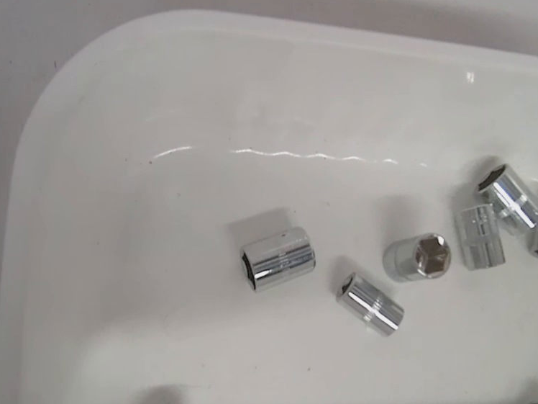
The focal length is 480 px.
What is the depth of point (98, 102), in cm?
14.6
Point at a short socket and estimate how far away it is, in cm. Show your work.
Location: (418, 256)
Edges: (384, 265), (449, 252)
Apparent size = √((449 - 384)² + (265 - 252)²) = 66 px
True size ≈ 2.6 cm
Depth = focal length × true size / apparent size = 480 × 2.6 / 66 = 18.9 cm
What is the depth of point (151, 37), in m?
0.14
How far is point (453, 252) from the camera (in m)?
0.22
